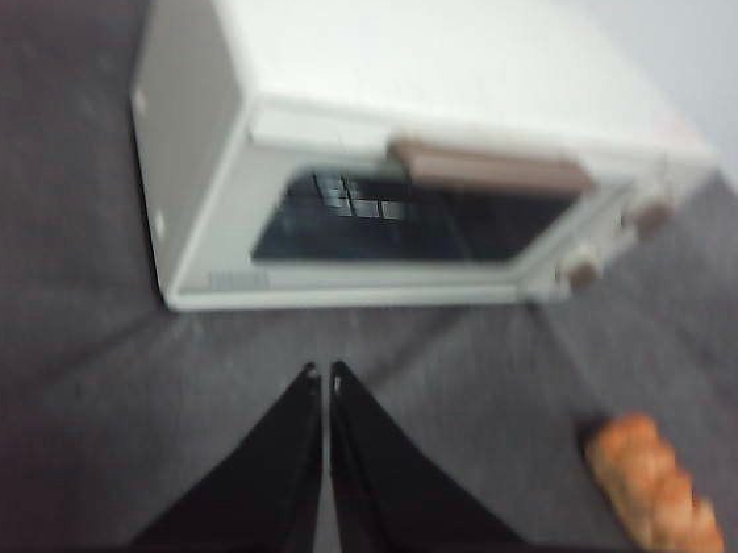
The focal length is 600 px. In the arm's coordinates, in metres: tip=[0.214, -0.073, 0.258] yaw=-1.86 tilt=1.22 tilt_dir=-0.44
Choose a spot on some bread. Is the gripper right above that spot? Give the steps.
Bread: at (657, 506)
Spot straight below the gripper: below the picture
Offset right in the picture ≈ 0.322 m
Offset up in the picture ≈ 0.099 m
Picture right, in the arm's axes = (cos(yaw), sin(yaw)) = (cos(-1.86), sin(-1.86)) = (-0.285, -0.958)
Picture up, in the arm's axes = (-sin(yaw), cos(yaw)) = (0.958, -0.285)
Move = offset right × picture right + offset up × picture up = 0.322 × (-0.285, -0.958) + 0.099 × (0.958, -0.285) = (0.003, -0.337) m
New position = tip + move = (0.214, -0.073) + (0.003, -0.337) = (0.217, -0.410) m
Length of the move = √(0.003² + (-0.337)²) = 0.337 m
Lined up (within 0.02 m)? 0.337 ≥ 0.02, so no
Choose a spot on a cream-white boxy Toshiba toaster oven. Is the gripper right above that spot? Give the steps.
Cream-white boxy Toshiba toaster oven: at (376, 125)
Spot straight below the gripper: below the picture
Offset right in the picture ≈ 0.041 m
Offset up in the picture ≈ 0.172 m
Picture right, in the arm's axes = (cos(yaw), sin(yaw)) = (cos(-1.86), sin(-1.86)) = (-0.285, -0.958)
Picture up, in the arm's axes = (-sin(yaw), cos(yaw)) = (0.958, -0.285)
Move = offset right × picture right + offset up × picture up = 0.041 × (-0.285, -0.958) + 0.172 × (0.958, -0.285) = (0.153, -0.088) m
New position = tip + move = (0.214, -0.073) + (0.153, -0.088) = (0.367, -0.161) m
Length of the move = √(0.153² + (-0.088)²) = 0.177 m
Lined up (within 0.02 m)? 0.177 ≥ 0.02, so no
